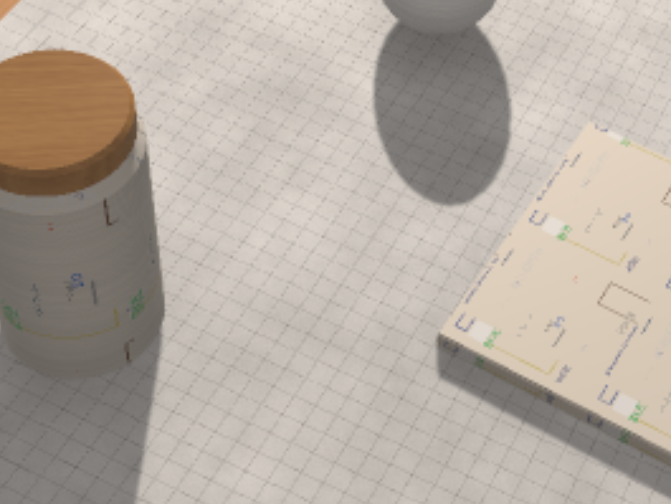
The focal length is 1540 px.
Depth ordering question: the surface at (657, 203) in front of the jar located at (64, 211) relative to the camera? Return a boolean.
False

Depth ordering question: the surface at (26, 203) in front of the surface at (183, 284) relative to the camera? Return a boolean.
True

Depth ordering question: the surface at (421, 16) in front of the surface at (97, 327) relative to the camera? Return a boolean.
False

